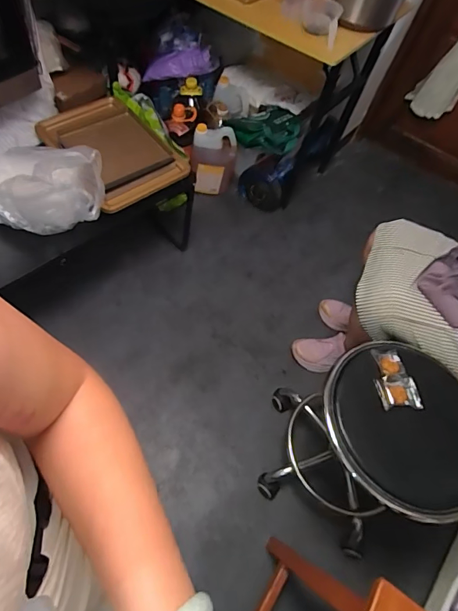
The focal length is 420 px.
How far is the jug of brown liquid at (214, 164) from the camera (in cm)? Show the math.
Edges: (216, 127), (210, 196)
Physical size ≈ 30.7 cm
Size in the image = √((216 − 210)² + (196 − 127)²) = 69 px
Distance = focal length × physical size / size in the image = 420 × 30.7 / 69 = 186.9 cm
